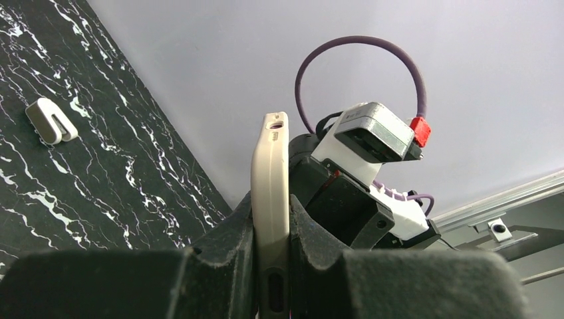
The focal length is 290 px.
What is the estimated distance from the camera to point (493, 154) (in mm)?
734

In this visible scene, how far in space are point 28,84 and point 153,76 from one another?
1.068 feet

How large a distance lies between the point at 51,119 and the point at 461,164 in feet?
2.906

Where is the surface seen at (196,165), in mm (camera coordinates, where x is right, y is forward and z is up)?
(-213, 764, -8)

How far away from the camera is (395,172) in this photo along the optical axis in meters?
0.781

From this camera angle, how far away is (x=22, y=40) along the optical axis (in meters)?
0.453

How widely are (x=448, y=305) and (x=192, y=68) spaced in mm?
774

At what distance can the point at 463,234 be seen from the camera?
0.828m

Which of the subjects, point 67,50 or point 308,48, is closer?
point 67,50

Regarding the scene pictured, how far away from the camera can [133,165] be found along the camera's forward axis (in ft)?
1.805

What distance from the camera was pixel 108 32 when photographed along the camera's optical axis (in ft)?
2.209

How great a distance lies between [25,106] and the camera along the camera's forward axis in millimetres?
408

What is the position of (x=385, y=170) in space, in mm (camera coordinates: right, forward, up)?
(295, 780, -22)

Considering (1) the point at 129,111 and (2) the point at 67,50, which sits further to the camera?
(1) the point at 129,111

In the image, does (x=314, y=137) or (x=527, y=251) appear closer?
(x=314, y=137)

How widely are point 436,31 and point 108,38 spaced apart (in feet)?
2.438

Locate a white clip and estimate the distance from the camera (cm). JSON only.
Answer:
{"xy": [50, 120], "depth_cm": 40.3}

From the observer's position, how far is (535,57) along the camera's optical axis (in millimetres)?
626
